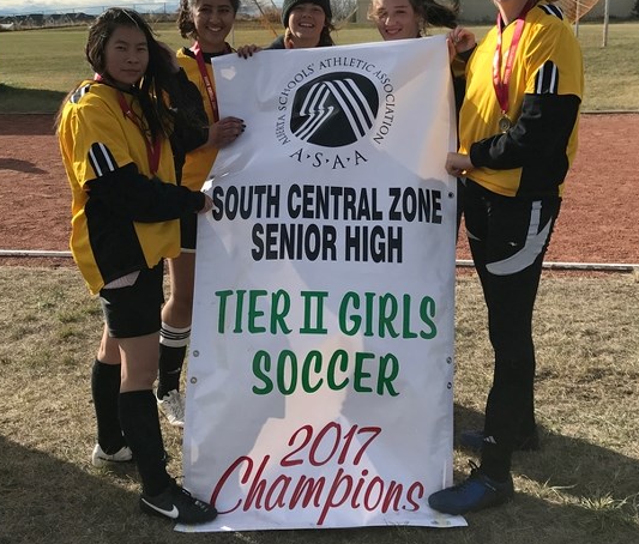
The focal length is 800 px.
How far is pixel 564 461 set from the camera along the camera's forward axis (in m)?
3.55

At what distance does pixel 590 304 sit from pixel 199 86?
126 inches

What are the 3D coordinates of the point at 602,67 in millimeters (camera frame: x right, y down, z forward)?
(8169, -5903, 22853)

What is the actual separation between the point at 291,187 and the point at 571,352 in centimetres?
228

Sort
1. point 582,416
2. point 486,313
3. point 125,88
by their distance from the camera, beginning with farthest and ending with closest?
point 486,313, point 582,416, point 125,88

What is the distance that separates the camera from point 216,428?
3.12 m

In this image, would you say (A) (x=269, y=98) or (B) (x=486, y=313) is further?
(B) (x=486, y=313)

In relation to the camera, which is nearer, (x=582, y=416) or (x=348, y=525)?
(x=348, y=525)

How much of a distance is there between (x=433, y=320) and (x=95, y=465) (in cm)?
162

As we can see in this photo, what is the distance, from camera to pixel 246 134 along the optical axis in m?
3.26

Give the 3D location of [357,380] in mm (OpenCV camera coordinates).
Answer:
(150, 423, 3135)

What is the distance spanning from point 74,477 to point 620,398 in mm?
2682

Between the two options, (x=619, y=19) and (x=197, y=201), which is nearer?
(x=197, y=201)

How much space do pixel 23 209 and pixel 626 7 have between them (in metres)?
64.9

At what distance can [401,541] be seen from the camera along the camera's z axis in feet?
9.77

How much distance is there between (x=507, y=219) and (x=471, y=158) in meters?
0.26

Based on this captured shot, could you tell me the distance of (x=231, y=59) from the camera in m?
3.26

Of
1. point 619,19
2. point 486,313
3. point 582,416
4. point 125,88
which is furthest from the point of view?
point 619,19

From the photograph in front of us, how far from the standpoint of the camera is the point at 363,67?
3.19 metres

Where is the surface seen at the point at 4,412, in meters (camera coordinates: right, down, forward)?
(-1.58, 0.71, 4.02)

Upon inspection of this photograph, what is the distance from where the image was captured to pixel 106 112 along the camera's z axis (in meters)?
2.73

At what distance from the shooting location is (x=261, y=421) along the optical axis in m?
3.13

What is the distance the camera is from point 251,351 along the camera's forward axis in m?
3.15
